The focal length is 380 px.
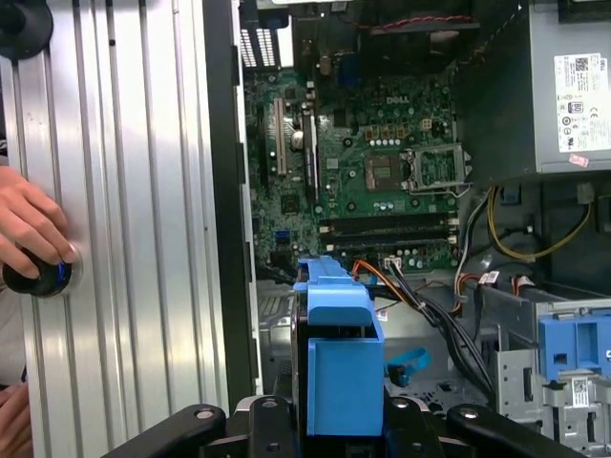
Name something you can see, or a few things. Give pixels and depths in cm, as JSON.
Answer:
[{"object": "button", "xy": [43, 277], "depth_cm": 41.7}, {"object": "blue bracket", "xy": [338, 352], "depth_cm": 10.5}, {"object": "motherboard", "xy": [383, 161], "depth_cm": 44.3}]

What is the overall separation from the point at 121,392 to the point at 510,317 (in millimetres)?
453

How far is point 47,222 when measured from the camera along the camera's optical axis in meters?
0.412

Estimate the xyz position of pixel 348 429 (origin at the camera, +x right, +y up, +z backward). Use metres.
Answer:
(0.013, -0.054, -0.104)

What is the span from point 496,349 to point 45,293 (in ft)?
1.767

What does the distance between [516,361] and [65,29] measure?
1.982 feet

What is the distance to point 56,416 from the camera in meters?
0.468

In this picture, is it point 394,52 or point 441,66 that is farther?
point 441,66

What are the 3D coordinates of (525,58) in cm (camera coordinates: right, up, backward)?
(18.3, 14.4, -30.9)

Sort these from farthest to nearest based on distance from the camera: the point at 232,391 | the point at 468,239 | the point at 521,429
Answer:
the point at 468,239
the point at 232,391
the point at 521,429

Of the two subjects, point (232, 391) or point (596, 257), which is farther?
point (596, 257)

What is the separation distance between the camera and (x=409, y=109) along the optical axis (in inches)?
17.15

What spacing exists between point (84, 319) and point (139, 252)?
10.9 cm

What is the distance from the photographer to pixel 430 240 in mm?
434

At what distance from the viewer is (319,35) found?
362 millimetres

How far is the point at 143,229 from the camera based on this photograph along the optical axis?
0.465 meters

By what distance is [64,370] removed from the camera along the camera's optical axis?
18.39 inches

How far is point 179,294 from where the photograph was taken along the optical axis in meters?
0.468
